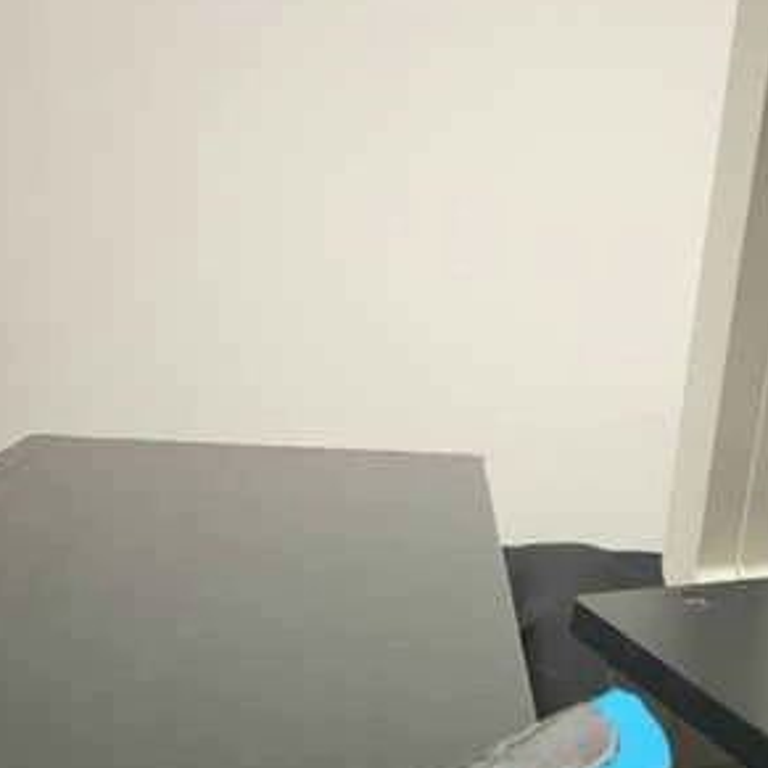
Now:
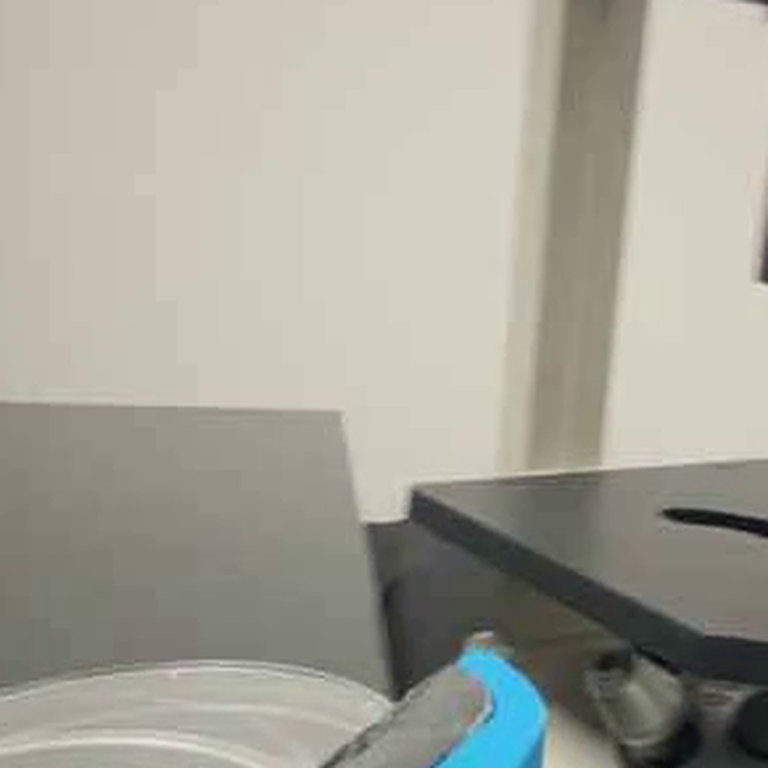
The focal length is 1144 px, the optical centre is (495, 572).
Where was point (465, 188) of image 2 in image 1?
[615, 204]
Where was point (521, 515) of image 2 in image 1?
[695, 646]
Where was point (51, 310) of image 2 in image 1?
[190, 325]
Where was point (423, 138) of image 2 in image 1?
[573, 151]
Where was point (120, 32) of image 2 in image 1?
[267, 44]
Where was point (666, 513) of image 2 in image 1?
out of view
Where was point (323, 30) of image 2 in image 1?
[473, 39]
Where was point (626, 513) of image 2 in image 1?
out of view
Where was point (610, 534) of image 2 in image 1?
out of view
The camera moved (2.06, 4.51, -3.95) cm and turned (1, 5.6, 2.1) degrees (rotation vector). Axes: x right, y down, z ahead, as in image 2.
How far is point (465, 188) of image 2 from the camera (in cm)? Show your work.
Match in image 1: (615, 204)
Lens distortion: small
Without the rotation = (615, 204) rotated by (-1, -5.6, -2.1) degrees = (489, 226)
Disparity in y = 226 - 188 = 38 px
Pixels from centre = 226 - 572 = -346 px
Depth = (focal length * move down - pixels from centre * move ahead) / disparity = (1144 * 4.51 - (-346) * (-3.95)) / 38 = (5159.44 - 1366.7) / 38 = 3792.74 / 38 = 99.8 cm
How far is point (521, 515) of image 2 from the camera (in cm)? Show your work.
Match in image 1: (695, 646)
Lens distortion: small
Without the rotation = (695, 646) rotated by (-1, -5.6, -2.1) degrees = (584, 660)
Disparity in y = 660 - 515 = 145 px
Pixels from centre = 660 - 572 = 88 px
Depth = (focal length * move down - pixels from centre * move ahead) / disparity = (1144 * 4.51 - 88 * (-3.95)) / 145 = (5159.44 - (-347.6)) / 145 = 5507.04 / 145 = 38.0 cm
